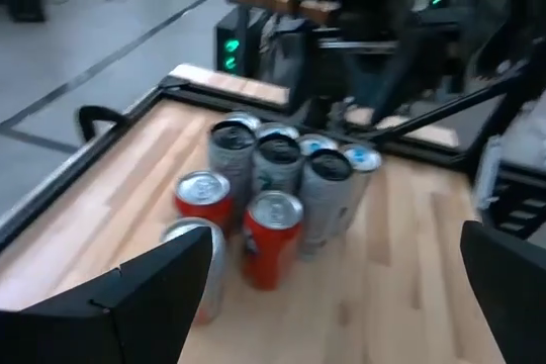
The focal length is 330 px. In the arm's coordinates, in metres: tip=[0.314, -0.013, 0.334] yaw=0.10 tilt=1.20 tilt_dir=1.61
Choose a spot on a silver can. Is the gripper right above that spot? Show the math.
Silver can: pixel (277, 155)
Going straight down, the gripper lands: below the image
Error right in the image: about -0.013 m
Error up in the image: about 0.232 m
Image right, in the arm's axes = (cos(yaw), sin(yaw)) = (cos(0.10), sin(0.10)) = (0.995, 0.100)
Image up, in the arm's axes = (-sin(yaw), cos(yaw)) = (-0.100, 0.995)
Move = error right * image right + error up * image up = -0.013 * (0.995, 0.100) + 0.232 * (-0.100, 0.995) = (-0.036, 0.230) m
Goal = tip + move = (0.314, -0.013) + (-0.036, 0.230) = (0.278, 0.217) m
Length of the move = sqrt((-0.036)^2 + 0.230^2) = 0.233 m
Lined up (within 0.02 m)? 0.233 >= 0.02, so no
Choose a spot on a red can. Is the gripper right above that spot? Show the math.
Red can: pixel (274, 210)
Going straight down, the gripper lands: below the image
Error right in the image: about -0.010 m
Error up in the image: about 0.177 m
Image right, in the arm's axes = (cos(yaw), sin(yaw)) = (cos(0.10), sin(0.10)) = (0.995, 0.100)
Image up, in the arm's axes = (-sin(yaw), cos(yaw)) = (-0.100, 0.995)
Move = error right * image right + error up * image up = -0.010 * (0.995, 0.100) + 0.177 * (-0.100, 0.995) = (-0.028, 0.175) m
Goal = tip + move = (0.314, -0.013) + (-0.028, 0.175) = (0.286, 0.162) m
Length of the move = sqrt((-0.028)^2 + 0.175^2) = 0.177 m
Lined up (within 0.02 m)? 0.177 >= 0.02, so no
